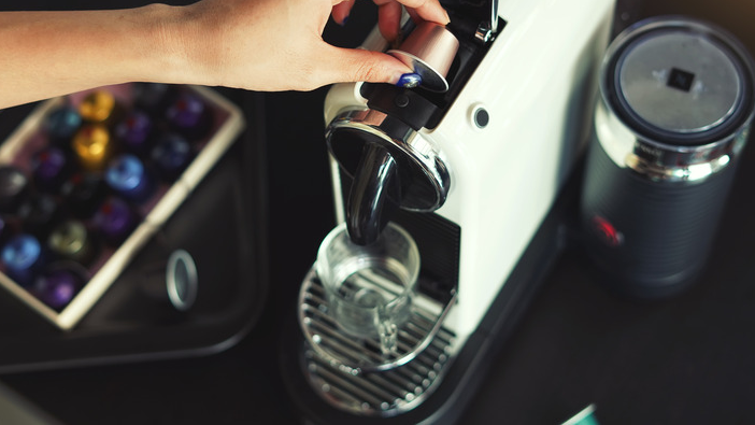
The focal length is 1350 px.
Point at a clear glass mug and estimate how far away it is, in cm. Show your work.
Location: (370, 282)
Opposite edges: (344, 224), (385, 354)
Size in the image = √((385 - 344)² + (354 - 224)²) = 136 px
Physical size ≈ 8.4 cm
Distance from the camera = focal length · physical size / size in the image = 1350 · 8.4 / 136 = 83.4 cm
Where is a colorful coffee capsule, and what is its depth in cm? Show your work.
Location: (60, 283)
Opposite edges: (39, 298), (83, 267)
Size in the image = √((83 - 39)² + (298 - 267)²) = 54 px
Physical size ≈ 3.7 cm
Distance from the camera = focal length · physical size / size in the image = 1350 · 3.7 / 54 = 92.5 cm
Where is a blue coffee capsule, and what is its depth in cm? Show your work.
Location: (23, 258)
Opposite edges: (22, 234), (24, 285)
Size in the image = √((24 - 22)² + (285 - 234)²) = 51 px
Physical size ≈ 3.5 cm
Distance from the camera = focal length · physical size / size in the image = 1350 · 3.5 / 51 = 92.6 cm
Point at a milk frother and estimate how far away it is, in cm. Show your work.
Location: (665, 151)
Opposite edges: (635, 295), (693, 19)
Size in the image = √((693 - 635)² + (295 - 19)²) = 282 px
Physical size ≈ 17.1 cm
Distance from the camera = focal length · physical size / size in the image = 1350 · 17.1 / 282 = 81.9 cm
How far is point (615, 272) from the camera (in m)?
0.906
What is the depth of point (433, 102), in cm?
74.8
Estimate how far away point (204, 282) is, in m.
0.945
